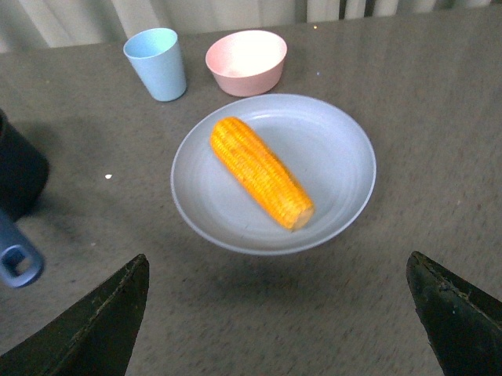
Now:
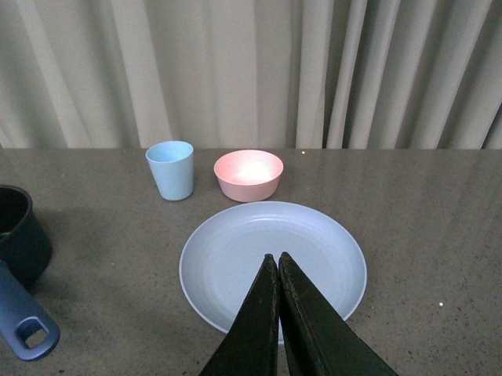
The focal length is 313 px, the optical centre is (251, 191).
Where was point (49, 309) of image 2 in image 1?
[53, 224]
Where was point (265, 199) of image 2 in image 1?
[267, 91]
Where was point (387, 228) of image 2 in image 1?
[409, 116]
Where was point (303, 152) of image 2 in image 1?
[314, 26]
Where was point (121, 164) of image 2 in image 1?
[107, 62]
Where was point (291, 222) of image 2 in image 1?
[295, 118]
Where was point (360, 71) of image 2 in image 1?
out of view
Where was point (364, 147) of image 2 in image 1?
[392, 13]
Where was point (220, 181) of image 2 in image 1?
[214, 74]
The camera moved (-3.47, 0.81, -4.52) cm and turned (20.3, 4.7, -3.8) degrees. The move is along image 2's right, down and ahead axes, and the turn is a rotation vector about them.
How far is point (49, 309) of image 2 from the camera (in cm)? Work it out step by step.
In image 1: (53, 224)
Lens distortion: small
Corrected for the turn = (53, 224) rotated by (-20.3, -4.7, 3.8) degrees = (-15, 335)
Disparity in x = -15 − 49 = -64 px
Pixels from centre = -15 − 251 = -266 px
Depth = (focal length × move right − pixels from centre × move ahead) ÷ disparity = (313 × (-3.47) − (-266) × (-4.52)) ÷ (-64) = (-1086.11 − 1202.32) ÷ (-64) = -2288.43 ÷ (-64) = 35.8 cm
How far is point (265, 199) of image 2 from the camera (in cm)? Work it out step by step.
In image 1: (267, 91)
Lens distortion: small
Corrected for the turn = (267, 91) rotated by (-20.3, -4.7, 3.8) degrees = (244, 206)
Disparity in x = 244 − 265 = -21 px
Pixels from centre = 244 − 251 = -7 px
Depth = (focal length × move right − pixels from centre × move ahead) ÷ disparity = (313 × (-3.47) − (-7) × (-4.52)) ÷ (-21) = (-1086.11 − 31.64) ÷ (-21) = -1117.75 ÷ (-21) = 53.2 cm
